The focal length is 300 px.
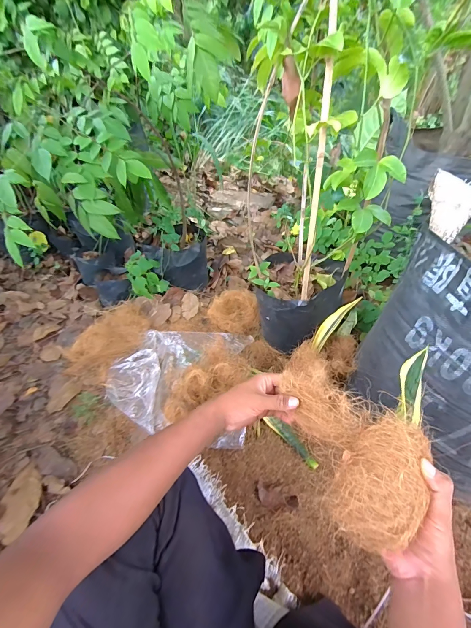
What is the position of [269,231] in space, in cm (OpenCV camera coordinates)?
(13.2, -32.0, 115.3)

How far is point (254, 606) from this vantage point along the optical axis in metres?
0.442

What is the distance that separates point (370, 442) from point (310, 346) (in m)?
0.371

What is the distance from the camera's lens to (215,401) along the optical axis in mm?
442

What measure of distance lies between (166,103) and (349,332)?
2.497 feet

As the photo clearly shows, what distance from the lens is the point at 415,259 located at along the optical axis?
0.513 meters

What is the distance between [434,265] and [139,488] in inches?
20.60

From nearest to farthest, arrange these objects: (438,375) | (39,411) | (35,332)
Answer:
(438,375) → (39,411) → (35,332)

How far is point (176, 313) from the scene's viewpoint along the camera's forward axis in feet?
3.142

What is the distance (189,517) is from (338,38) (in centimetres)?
66.6

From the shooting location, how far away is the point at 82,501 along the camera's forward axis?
0.323 metres

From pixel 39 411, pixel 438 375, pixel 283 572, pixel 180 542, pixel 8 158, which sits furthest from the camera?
pixel 39 411

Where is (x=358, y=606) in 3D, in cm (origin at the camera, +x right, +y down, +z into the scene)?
(19.8, 46.8, 47.4)

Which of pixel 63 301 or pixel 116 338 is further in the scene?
pixel 63 301

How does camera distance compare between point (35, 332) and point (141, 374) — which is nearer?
point (141, 374)

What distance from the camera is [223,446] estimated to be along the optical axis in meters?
0.657

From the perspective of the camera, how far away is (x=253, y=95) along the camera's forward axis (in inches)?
79.72

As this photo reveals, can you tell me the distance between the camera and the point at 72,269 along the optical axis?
3.625 ft

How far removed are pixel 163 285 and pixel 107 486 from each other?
638 millimetres

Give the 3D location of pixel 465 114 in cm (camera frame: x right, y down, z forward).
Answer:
(59.8, -51.9, 76.9)

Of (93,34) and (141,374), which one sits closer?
(141,374)

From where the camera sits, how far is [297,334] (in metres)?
0.725

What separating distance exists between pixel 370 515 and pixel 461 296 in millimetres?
316
